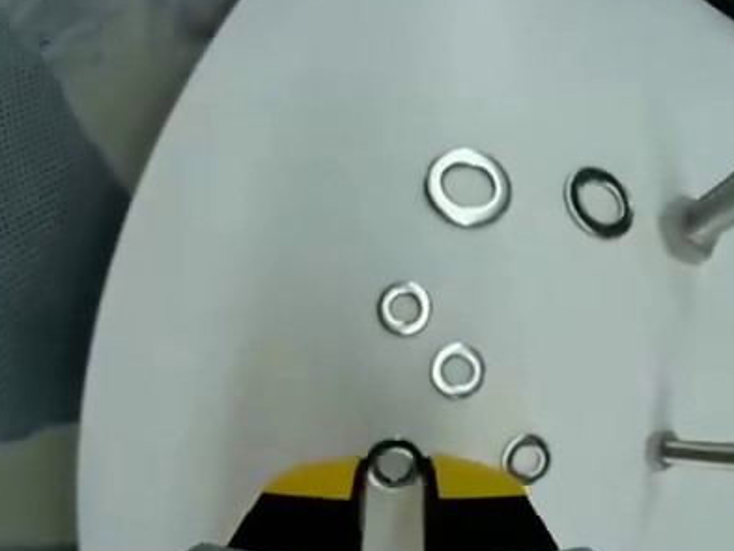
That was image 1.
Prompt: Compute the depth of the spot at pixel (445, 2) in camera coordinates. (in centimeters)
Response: 19.4 centimetres.

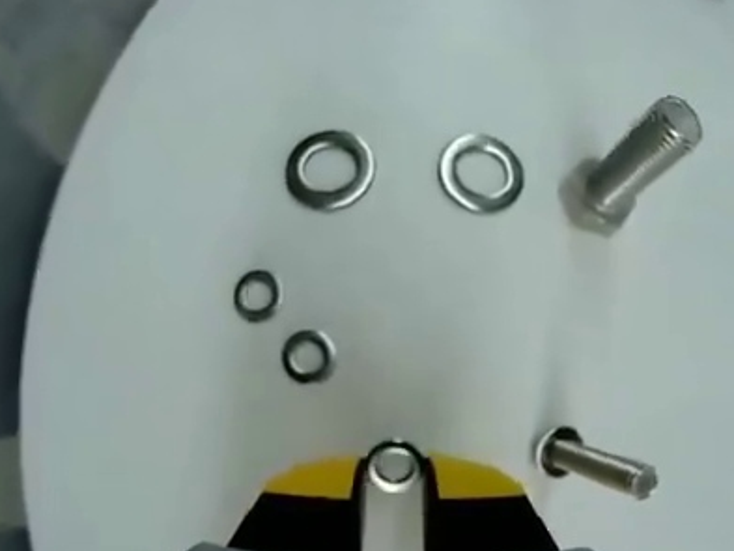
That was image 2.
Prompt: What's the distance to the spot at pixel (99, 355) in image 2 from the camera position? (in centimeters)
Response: 14.0 centimetres.

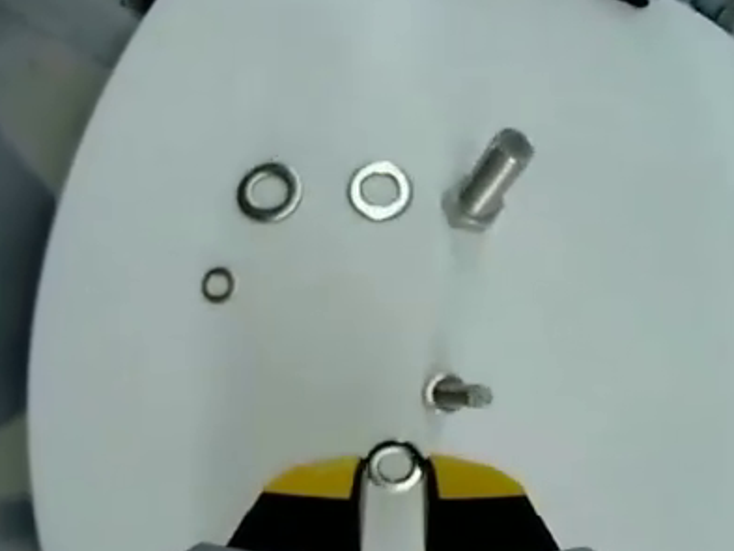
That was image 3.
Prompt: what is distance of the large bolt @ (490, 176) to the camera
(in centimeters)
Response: 16.7 centimetres.

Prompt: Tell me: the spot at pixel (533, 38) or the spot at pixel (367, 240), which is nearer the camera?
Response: The spot at pixel (367, 240).

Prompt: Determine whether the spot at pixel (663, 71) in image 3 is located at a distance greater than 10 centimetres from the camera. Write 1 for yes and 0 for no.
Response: 1

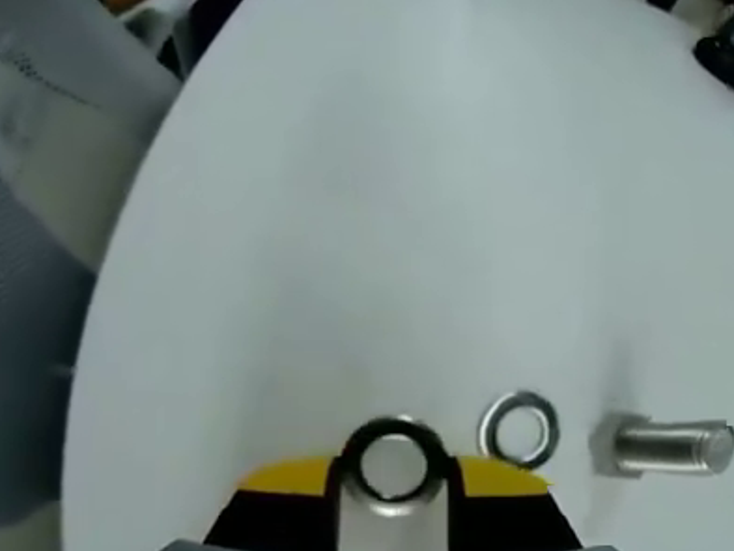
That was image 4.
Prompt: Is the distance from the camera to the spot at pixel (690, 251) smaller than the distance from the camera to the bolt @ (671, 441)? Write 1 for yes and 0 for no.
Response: 0

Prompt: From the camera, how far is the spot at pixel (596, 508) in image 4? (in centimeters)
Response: 13.1 centimetres.

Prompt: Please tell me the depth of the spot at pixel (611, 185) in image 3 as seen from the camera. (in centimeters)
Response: 22.8 centimetres.

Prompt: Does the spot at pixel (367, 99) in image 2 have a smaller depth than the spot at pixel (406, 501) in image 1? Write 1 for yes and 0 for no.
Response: 0

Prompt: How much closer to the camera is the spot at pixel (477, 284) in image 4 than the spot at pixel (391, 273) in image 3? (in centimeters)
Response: 3.4 centimetres.

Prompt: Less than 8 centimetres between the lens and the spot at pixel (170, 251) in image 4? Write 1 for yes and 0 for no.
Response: 0

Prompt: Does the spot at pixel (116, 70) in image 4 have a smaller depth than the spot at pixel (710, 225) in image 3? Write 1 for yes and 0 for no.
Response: 1

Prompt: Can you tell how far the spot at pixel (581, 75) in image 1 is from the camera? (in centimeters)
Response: 17.4 centimetres.

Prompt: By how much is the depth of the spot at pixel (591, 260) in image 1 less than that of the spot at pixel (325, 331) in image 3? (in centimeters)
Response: 5.0 centimetres.

